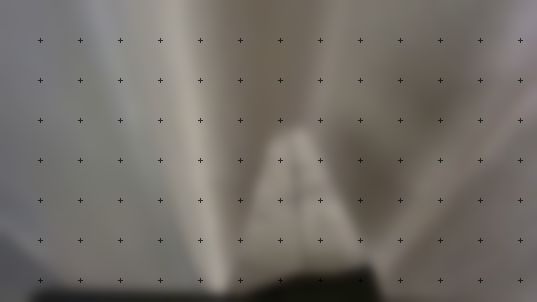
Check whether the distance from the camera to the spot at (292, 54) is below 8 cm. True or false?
false

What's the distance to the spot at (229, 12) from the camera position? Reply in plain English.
It's 13.8 cm away.

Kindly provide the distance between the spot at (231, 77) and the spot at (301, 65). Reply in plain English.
Around 4.1 cm, point to point.

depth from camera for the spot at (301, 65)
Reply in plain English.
Maybe 14.6 cm.

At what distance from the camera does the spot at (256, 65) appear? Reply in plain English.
Estimated at 15.1 cm.

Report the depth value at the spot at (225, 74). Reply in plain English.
Close to 15.6 cm.

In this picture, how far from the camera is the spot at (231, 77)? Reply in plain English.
15.7 cm from the camera.

